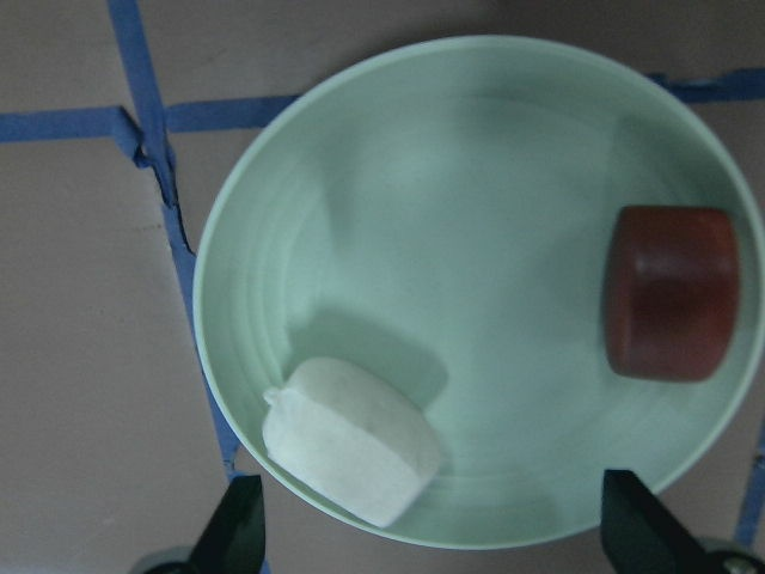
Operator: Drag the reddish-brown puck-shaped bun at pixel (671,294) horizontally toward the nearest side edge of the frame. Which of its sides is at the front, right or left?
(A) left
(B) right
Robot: B
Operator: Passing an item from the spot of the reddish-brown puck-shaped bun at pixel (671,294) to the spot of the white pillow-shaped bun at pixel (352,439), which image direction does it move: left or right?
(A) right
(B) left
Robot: B
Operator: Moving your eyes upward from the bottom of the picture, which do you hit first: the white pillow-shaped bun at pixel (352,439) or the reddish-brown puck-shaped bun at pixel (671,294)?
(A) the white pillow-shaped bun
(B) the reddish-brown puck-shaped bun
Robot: A
